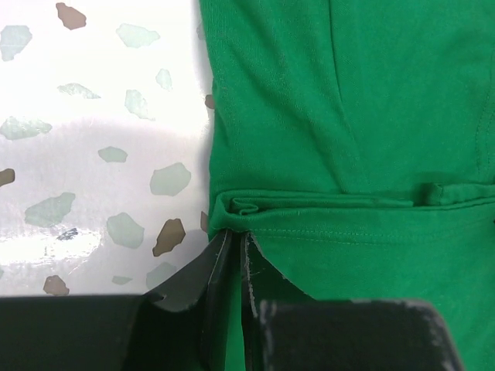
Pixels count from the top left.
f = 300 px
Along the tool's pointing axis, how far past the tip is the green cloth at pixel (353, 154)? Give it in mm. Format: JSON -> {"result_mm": 37}
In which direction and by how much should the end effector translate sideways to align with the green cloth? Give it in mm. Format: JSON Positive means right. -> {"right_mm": 61}
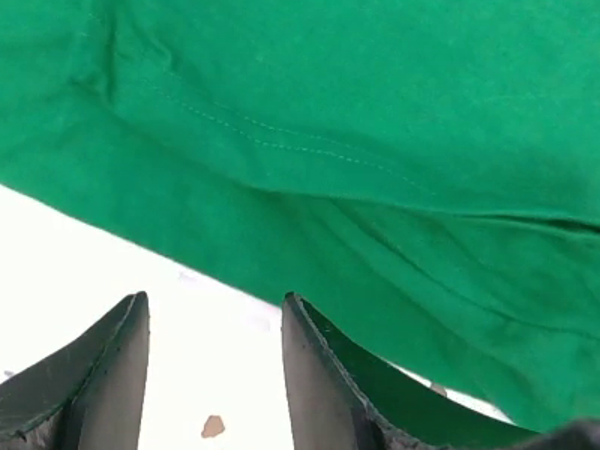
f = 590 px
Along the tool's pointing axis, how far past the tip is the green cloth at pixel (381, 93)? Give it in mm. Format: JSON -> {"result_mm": 70}
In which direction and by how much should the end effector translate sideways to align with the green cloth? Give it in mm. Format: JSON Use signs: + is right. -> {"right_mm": 52}
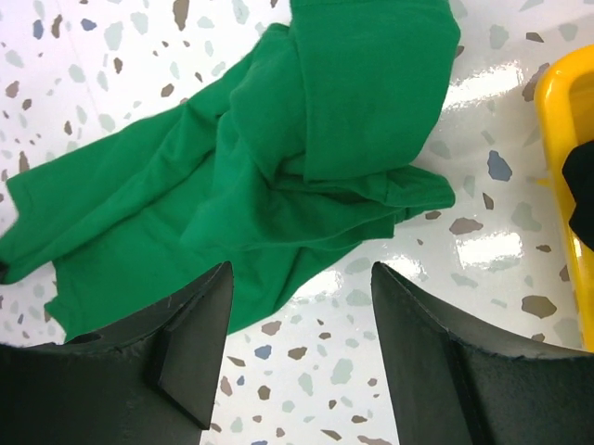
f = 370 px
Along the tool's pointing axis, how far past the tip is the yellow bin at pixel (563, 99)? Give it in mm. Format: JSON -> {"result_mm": 69}
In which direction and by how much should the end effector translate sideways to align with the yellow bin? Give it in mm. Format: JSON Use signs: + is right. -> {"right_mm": 120}
